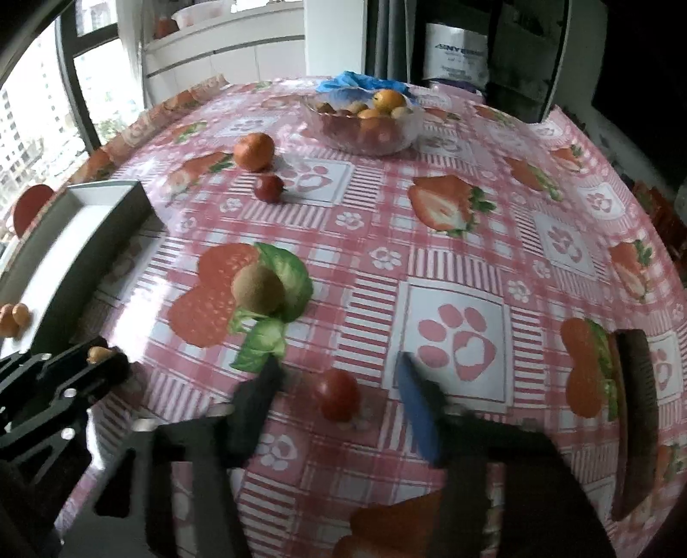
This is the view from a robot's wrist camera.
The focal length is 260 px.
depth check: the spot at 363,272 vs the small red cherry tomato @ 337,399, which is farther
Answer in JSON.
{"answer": "spot at 363,272"}
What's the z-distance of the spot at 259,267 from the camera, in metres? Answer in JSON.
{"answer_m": 0.133}
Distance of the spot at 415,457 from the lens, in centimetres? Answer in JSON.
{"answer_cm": 10.3}
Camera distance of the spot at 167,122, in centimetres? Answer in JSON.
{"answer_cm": 35.1}
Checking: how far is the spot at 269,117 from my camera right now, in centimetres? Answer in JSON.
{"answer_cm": 31.0}
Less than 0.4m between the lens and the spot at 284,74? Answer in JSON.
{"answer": false}
